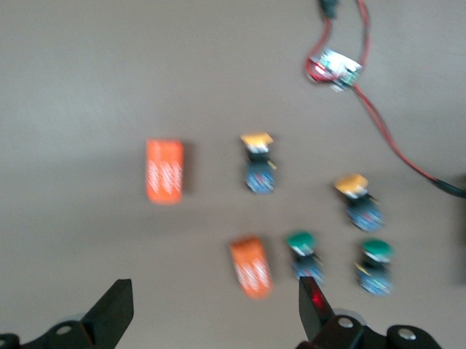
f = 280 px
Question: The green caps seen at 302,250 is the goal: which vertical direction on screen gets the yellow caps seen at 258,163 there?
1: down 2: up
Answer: 1

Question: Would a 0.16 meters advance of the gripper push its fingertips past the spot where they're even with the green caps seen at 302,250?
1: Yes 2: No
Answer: 2

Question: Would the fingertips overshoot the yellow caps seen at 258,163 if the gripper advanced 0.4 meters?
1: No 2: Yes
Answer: 2

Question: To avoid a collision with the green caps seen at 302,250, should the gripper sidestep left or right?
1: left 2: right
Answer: 1

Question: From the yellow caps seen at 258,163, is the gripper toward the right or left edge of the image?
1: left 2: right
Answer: 1

